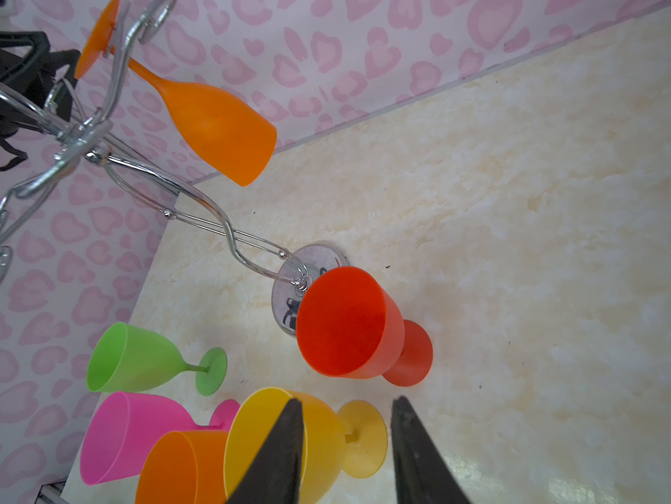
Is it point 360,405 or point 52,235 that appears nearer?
point 360,405

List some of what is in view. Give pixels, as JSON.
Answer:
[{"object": "stem", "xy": [144, 72]}]

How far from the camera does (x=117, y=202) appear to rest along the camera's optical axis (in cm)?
79.3

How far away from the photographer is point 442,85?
51.6 cm

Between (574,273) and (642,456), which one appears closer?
(642,456)

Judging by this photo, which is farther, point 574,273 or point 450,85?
point 450,85

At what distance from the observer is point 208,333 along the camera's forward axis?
1.792ft

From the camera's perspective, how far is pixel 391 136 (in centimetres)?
50.8

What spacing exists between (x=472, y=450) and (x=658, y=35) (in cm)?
52.3

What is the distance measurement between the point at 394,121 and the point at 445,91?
0.096 m

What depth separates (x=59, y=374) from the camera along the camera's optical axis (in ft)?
2.161

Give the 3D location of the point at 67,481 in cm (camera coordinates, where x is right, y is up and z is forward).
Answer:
(-54.5, -43.6, 58.6)

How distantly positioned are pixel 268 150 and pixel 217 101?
0.068 m

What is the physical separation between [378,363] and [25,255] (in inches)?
32.50

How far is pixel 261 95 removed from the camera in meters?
0.596

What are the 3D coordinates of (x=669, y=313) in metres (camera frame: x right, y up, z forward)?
(0.303, -0.052, 0.245)

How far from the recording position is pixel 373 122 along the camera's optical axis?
550 mm

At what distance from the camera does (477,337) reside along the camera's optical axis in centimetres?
31.5
